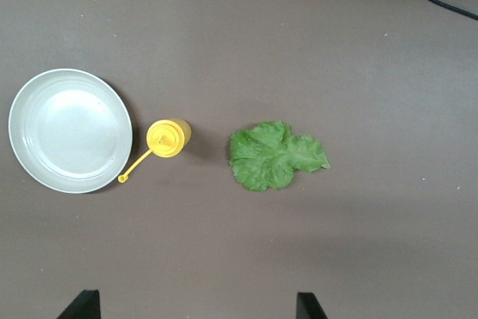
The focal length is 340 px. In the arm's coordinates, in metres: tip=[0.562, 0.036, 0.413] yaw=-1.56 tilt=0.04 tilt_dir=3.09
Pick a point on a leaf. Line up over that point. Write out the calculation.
Leaf: pixel (266, 154)
Going straight down, the gripper lands at: (215, 174)
Gap right in the picture ~ 0.086 m
Gap up in the picture ~ 0.035 m
Picture right, in the arm's axes = (cos(yaw), sin(yaw)) = (cos(-1.56), sin(-1.56)) = (0.011, -1.000)
Picture up, in the arm's axes = (-sin(yaw), cos(yaw)) = (1.000, 0.011)
Move = gap right * picture right + gap up * picture up = 0.086 * (0.011, -1.000) + 0.035 * (1.000, 0.011) = (0.036, -0.086) m
New position = tip + move = (0.562, 0.036) + (0.036, -0.086) = (0.598, -0.050) m
Distance to move = sqrt(0.036**2 + (-0.086)**2) = 0.093 m
Lined up already (within 0.02 m)? 0.093 >= 0.02, so no
